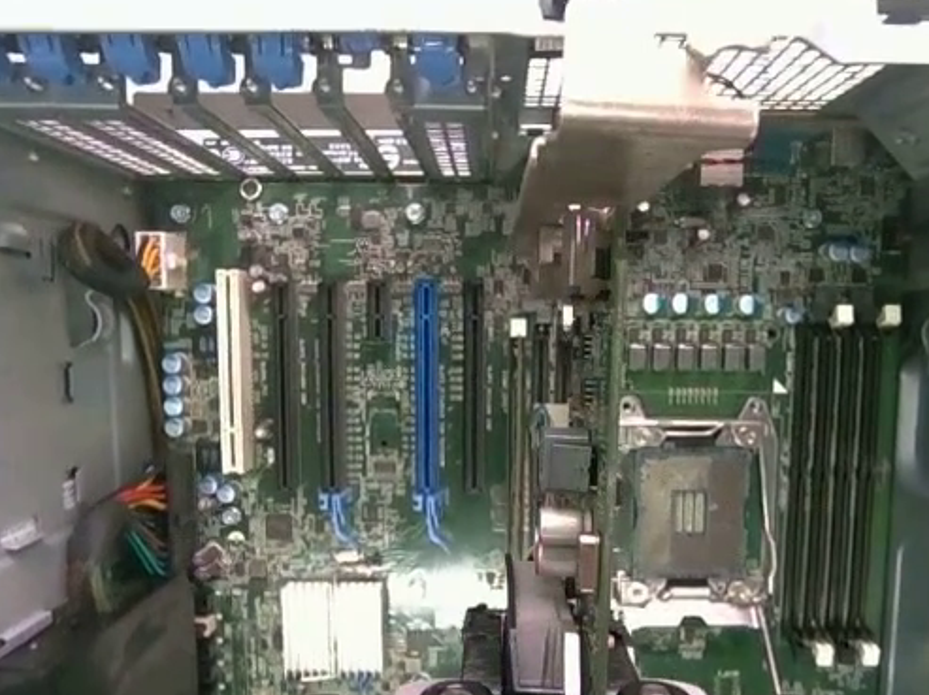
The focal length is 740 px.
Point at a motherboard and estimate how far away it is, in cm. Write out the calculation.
Position in the image: (381, 385)
Endpoints: (170, 438), (891, 421)
Apparent size = √((891 - 170)² + (438 - 421)²) = 721 px
Actual size ≈ 31.6 cm
Distance = focal length · actual size / apparent size = 740 · 31.6 / 721 = 32.4 cm
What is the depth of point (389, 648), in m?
0.33
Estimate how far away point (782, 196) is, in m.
0.32
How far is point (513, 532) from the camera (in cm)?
32.6
